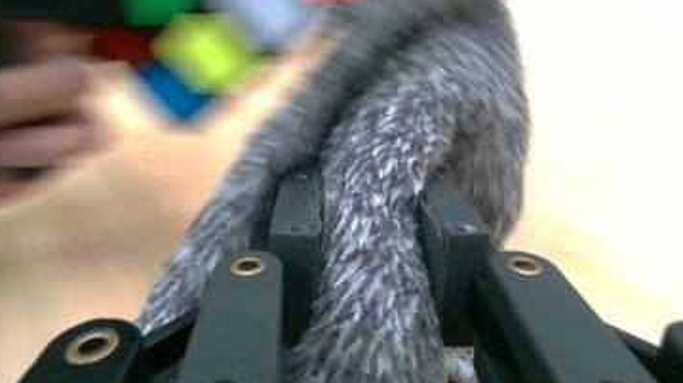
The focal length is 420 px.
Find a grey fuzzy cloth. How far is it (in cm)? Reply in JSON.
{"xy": [408, 109], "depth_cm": 9.2}
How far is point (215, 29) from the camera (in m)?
0.098
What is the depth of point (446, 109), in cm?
9.4
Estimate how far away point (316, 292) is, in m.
0.076
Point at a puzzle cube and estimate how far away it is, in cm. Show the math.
Location: (202, 46)
Opposite edges: (175, 20), (236, 77)
Size in pixels = √((236 - 175)² + (77 - 20)²) = 83 px
Real size ≈ 1.9 cm
Depth = focal length · real size / size in pixels = 420 · 1.9 / 83 = 9.6 cm
